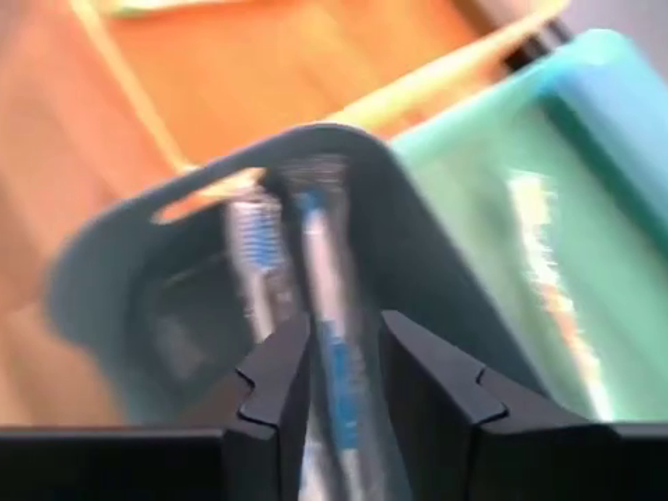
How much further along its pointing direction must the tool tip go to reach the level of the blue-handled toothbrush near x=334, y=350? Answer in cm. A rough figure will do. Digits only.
7
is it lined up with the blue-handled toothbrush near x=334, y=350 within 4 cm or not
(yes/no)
No
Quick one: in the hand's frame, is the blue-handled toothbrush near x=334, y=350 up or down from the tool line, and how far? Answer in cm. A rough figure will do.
down 5
